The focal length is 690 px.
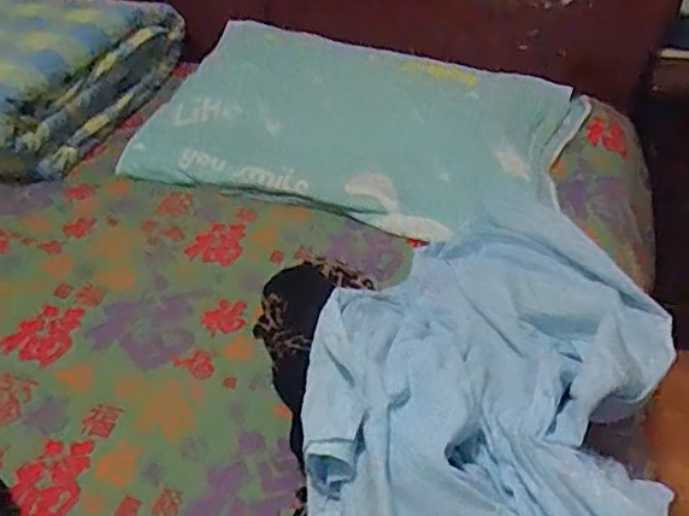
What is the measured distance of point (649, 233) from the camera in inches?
48.57

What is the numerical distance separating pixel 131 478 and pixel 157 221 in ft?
1.627

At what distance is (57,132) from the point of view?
1.246 meters

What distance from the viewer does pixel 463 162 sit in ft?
3.626

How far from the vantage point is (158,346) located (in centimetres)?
89.5

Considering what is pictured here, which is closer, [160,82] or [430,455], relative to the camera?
[430,455]

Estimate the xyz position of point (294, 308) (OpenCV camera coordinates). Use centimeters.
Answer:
(-7.0, 7.0, 97.4)

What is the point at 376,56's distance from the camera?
1307 mm

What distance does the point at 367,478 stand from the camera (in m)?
0.618

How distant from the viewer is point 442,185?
1.092m

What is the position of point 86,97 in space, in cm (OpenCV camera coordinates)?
(-48.2, -30.0, 129.7)

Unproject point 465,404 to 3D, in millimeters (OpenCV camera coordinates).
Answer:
(120, 145, 686)

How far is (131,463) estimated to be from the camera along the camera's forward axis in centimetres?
75.0

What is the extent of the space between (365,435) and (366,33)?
51.36 inches

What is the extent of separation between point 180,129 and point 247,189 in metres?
0.200

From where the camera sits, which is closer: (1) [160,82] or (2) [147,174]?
(2) [147,174]

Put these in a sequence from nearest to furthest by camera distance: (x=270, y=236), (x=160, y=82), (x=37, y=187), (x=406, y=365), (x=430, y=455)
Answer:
(x=430, y=455), (x=406, y=365), (x=270, y=236), (x=37, y=187), (x=160, y=82)

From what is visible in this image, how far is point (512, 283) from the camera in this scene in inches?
36.68

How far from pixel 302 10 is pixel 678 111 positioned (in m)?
0.882

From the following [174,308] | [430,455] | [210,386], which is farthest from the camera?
[174,308]

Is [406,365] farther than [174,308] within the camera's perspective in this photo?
No

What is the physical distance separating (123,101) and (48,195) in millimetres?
273

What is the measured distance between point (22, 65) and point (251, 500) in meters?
0.826
